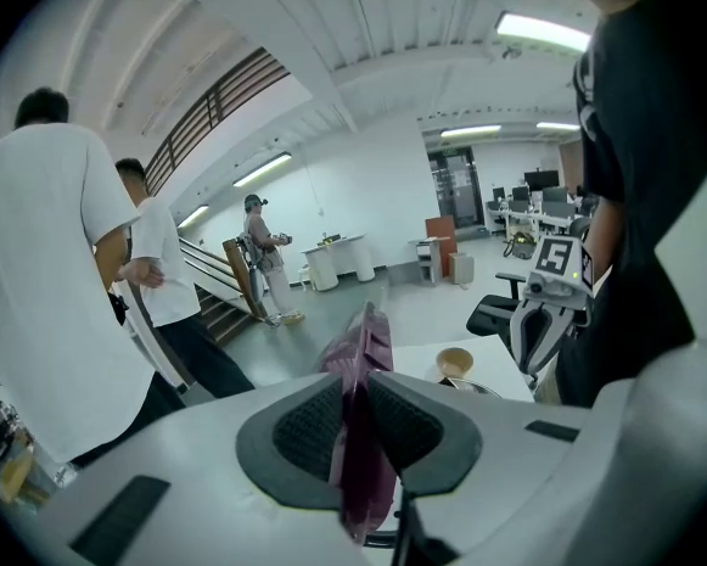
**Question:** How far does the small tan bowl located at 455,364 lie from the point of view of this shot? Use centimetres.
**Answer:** 52.0 cm

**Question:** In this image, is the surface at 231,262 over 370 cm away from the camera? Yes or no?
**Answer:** no

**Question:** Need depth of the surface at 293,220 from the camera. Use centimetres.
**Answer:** 319.7 cm

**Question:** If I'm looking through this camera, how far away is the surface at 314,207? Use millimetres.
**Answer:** 3036 mm

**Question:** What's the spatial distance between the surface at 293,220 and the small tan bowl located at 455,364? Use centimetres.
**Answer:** 335.0 cm

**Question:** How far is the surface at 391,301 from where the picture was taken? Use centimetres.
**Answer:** 250.3 cm

